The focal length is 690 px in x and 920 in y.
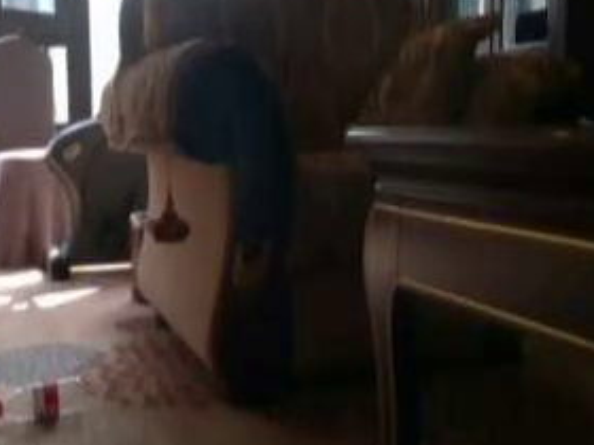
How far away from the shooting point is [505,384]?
183.2cm

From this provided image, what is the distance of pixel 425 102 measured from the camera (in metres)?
2.08

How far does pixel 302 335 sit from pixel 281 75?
29.61 inches

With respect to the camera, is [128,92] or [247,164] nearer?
[247,164]

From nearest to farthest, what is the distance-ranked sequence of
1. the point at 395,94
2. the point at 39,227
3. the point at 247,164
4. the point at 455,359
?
1. the point at 247,164
2. the point at 455,359
3. the point at 395,94
4. the point at 39,227

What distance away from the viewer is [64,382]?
1.80m

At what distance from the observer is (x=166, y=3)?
7.195 ft

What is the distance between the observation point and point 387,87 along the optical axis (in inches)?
87.84

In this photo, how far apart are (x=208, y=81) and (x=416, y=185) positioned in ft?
1.93

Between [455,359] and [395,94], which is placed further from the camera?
[395,94]

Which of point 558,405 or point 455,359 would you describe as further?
point 455,359

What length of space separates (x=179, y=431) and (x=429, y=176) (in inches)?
28.87

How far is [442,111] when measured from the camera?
2047 millimetres

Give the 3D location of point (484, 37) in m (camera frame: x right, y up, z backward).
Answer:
(0.548, 0.406, -2.096)

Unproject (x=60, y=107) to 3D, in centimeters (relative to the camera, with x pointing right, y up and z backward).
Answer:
(-138.1, 50.3, -399.0)

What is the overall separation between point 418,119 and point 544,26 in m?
1.73

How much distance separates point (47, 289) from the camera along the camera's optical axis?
9.396ft

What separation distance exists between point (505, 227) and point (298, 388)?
880 mm

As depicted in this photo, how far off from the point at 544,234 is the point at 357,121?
138.3cm

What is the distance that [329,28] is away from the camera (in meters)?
2.35

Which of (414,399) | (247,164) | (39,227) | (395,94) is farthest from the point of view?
(39,227)

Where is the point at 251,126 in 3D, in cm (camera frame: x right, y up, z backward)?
(-10.8, 16.7, -163.1)

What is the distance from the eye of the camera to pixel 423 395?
1760 mm
